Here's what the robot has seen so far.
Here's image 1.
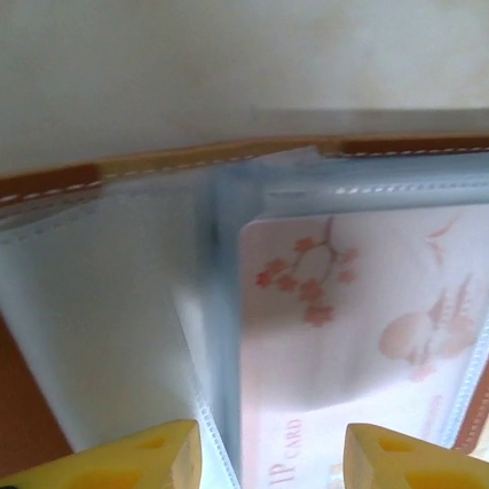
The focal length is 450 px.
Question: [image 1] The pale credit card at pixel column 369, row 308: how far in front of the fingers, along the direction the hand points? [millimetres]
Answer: Approximately 10 millimetres.

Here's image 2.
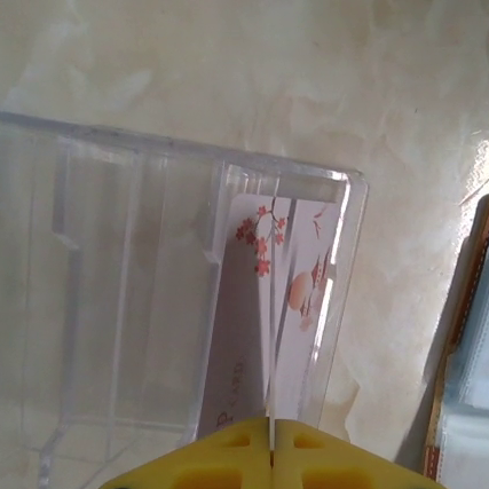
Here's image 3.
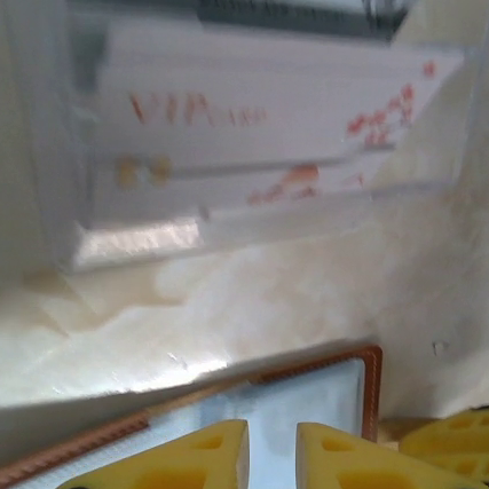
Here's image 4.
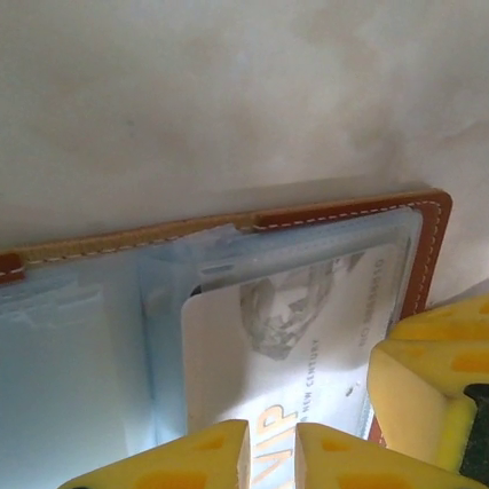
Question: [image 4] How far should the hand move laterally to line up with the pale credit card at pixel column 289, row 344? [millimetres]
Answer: I'd say 3 millimetres right.

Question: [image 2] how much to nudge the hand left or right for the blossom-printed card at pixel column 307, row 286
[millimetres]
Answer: Probably 11 millimetres right.

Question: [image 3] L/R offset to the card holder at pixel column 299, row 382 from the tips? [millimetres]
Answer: Should be 9 millimetres right.

